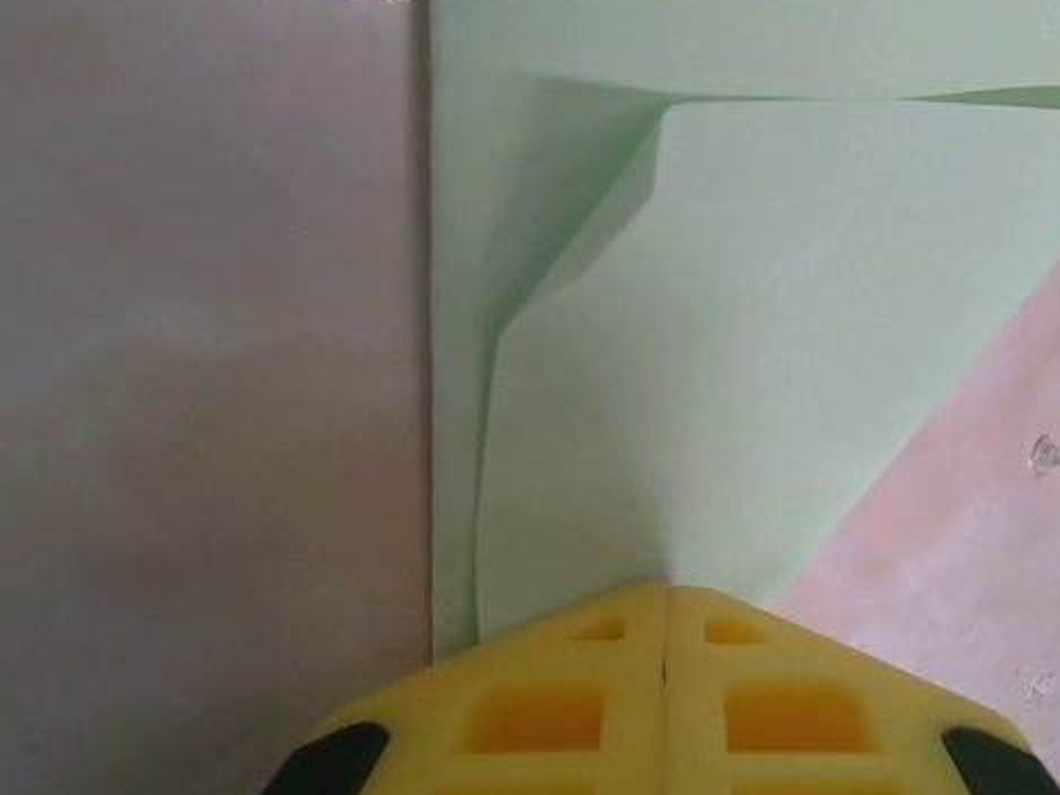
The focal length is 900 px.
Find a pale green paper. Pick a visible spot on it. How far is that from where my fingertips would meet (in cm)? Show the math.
Where the fingertips would meet: at (665, 631), depth ≈ 9.4 cm
Pale green paper: at (796, 272), depth ≈ 8.8 cm
Forward = object depth − fingertip depth = 8.8 − 9.4 = -0.6 cm
Right of the fingertips ≈ 1.3 cm
Down from the fingertips ≈ -3.7 cm
Total distance = √(forward² + right² + down²) = √((-0.6)² + 1.3² + (-3.7)²) = 4.0 cm
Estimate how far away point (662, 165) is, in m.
0.075
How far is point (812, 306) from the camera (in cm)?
9.1
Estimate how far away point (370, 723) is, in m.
0.064
